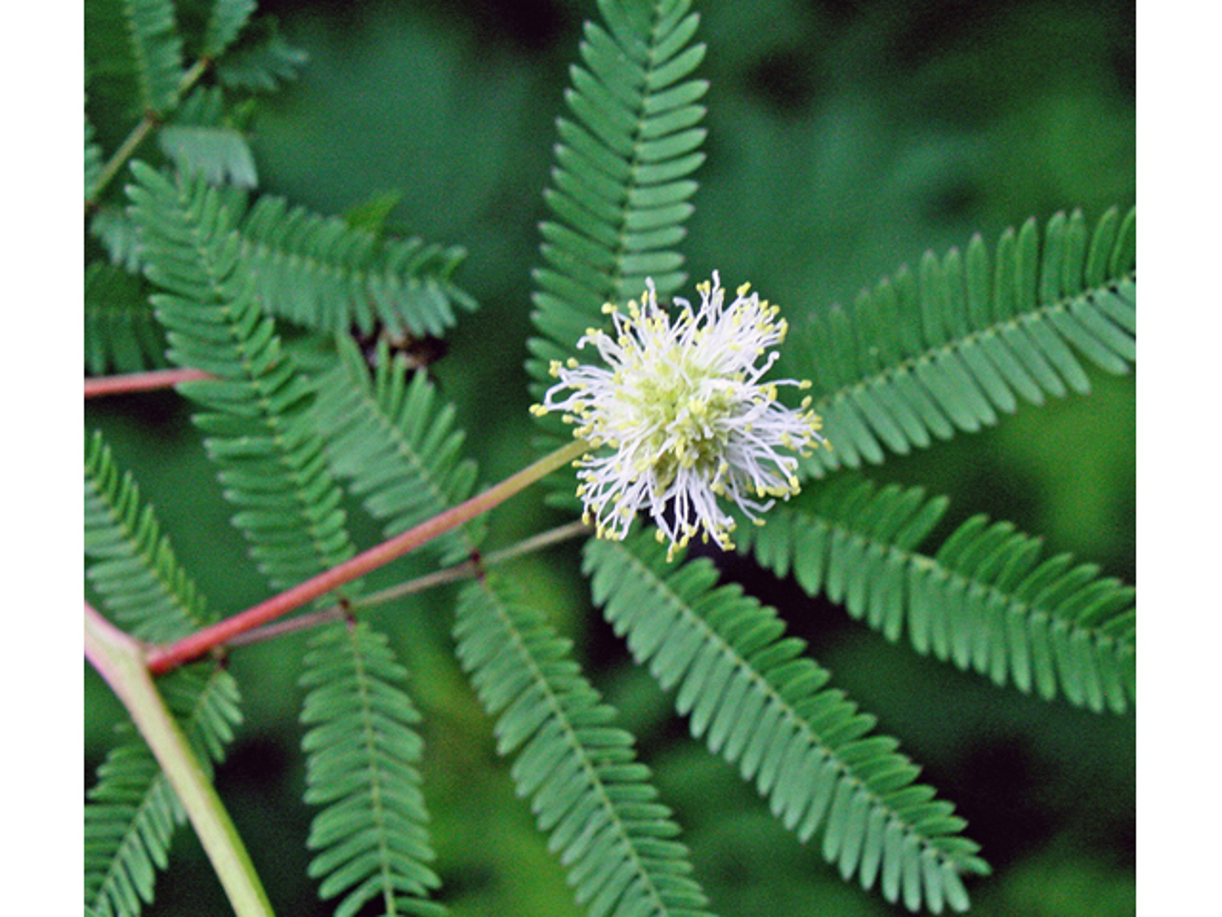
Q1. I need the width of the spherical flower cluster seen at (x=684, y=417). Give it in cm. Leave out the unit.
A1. 1.7

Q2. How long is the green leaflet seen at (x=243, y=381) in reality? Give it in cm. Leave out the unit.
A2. 2.9

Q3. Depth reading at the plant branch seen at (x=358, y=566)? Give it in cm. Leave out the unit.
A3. 9.1

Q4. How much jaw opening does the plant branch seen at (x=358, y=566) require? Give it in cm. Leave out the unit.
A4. 0.1

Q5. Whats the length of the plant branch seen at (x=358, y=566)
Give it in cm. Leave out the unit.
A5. 3.1

